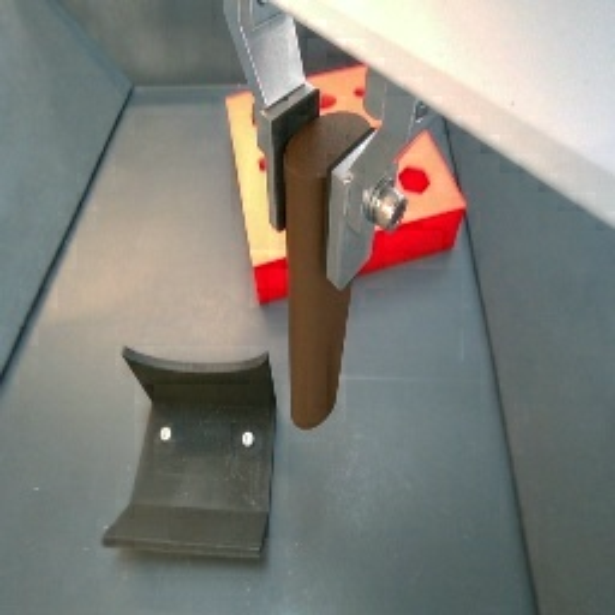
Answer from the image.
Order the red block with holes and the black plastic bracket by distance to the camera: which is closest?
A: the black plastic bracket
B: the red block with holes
A

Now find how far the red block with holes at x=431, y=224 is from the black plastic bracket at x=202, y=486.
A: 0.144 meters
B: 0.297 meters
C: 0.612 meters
B

